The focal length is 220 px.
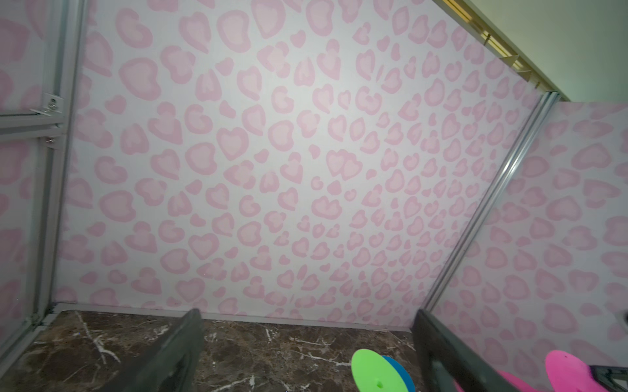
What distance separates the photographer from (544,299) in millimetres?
650

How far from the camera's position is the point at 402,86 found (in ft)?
1.999

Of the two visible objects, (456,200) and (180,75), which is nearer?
(180,75)

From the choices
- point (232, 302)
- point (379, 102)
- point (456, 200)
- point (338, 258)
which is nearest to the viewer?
point (379, 102)

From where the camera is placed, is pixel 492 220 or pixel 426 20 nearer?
pixel 426 20

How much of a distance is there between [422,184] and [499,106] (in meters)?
0.341

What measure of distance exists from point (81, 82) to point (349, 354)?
2.951 ft

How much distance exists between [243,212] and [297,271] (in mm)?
253

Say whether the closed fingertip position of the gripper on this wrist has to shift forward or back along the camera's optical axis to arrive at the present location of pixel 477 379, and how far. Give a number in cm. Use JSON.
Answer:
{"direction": "back", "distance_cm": 3.5}

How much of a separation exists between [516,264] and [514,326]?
18.1 centimetres

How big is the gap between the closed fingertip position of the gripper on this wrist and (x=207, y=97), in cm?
50.8

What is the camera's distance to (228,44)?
46.2 centimetres

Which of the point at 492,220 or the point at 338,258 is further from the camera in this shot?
the point at 492,220

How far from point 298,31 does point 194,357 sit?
57.7cm

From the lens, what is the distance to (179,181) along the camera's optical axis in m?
0.514

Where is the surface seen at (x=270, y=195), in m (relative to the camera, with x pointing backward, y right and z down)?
(-0.593, -0.095, -0.002)

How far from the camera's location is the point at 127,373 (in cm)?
6.3

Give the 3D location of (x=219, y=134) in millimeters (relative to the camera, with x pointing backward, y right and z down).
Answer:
(-510, -199, -133)

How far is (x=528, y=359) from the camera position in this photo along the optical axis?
648 millimetres

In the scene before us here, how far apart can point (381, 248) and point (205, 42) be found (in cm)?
73.4

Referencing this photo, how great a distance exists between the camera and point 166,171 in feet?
1.641

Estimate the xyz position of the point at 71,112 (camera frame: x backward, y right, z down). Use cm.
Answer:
(-40.6, -43.3, -14.5)

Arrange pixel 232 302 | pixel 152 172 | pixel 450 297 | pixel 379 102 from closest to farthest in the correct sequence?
pixel 152 172, pixel 379 102, pixel 232 302, pixel 450 297

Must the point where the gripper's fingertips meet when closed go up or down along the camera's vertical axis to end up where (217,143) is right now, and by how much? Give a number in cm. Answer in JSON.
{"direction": "up", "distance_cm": 16.6}

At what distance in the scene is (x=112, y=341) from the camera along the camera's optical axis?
1.549 ft

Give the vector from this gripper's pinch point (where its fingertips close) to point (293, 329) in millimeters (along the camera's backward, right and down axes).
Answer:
(-591, -38, 338)

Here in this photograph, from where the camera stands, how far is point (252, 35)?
1.544 feet
